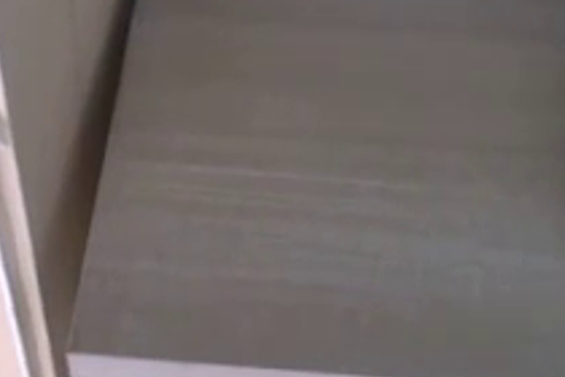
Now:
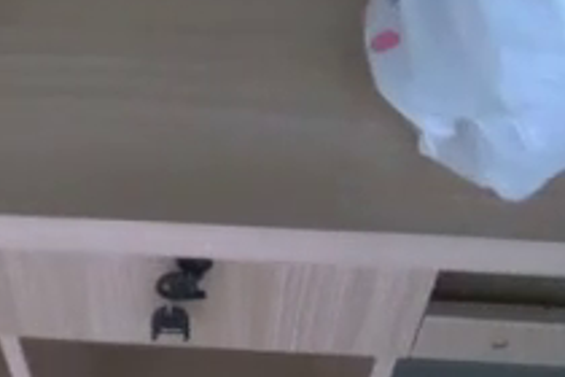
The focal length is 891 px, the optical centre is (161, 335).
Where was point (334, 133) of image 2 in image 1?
[563, 273]
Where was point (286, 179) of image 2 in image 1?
[519, 329]
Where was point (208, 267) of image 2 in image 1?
out of view
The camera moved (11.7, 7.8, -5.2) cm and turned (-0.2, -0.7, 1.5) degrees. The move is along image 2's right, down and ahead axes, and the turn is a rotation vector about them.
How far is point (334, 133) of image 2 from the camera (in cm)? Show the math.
Same point in image 1: (563, 273)
Lens distortion: small
Without the rotation = (563, 273) rotated by (0.2, 0.7, -1.5) degrees = (574, 259)
Disparity in x = 574 - 334 = 240 px
Pixels from centre = 574 - 161 = 413 px
Depth = (focal length * move right - pixels from centre * move ahead) / disparity = (891 * 11.7 - 413 * (-5.2)) / 240 = (10424.7 - (-2147.6)) / 240 = 12572.3 / 240 = 52.4 cm
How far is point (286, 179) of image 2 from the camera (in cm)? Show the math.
Same point in image 1: (519, 329)
Lens distortion: small
Without the rotation = (519, 329) rotated by (0.2, 0.7, -1.5) degrees = (531, 316)
Disparity in x = 531 - 286 = 245 px
Pixels from centre = 531 - 161 = 370 px
Depth = (focal length * move right - pixels from centre * move ahead) / disparity = (891 * 11.7 - 370 * (-5.2)) / 245 = (10424.7 - (-1924)) / 245 = 12348.7 / 245 = 50.4 cm
